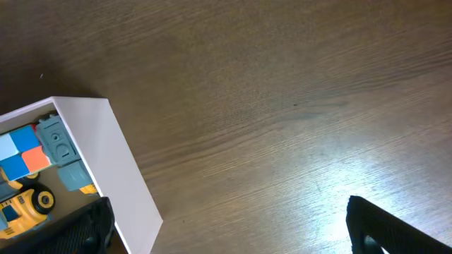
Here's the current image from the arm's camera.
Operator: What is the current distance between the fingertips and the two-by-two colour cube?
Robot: roughly 10.7 inches
